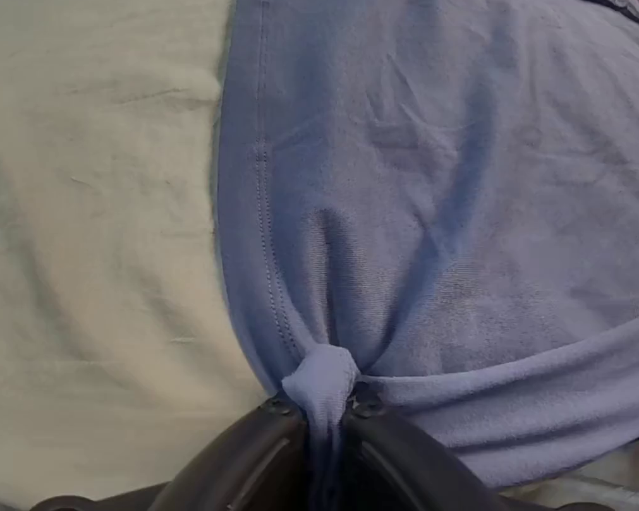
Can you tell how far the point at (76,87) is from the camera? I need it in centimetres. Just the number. 17
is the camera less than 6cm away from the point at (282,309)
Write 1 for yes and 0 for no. 0
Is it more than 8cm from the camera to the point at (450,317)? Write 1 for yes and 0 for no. 1
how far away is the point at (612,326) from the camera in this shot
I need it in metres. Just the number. 0.14
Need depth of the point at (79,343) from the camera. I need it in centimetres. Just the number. 13
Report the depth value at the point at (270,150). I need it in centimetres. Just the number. 16
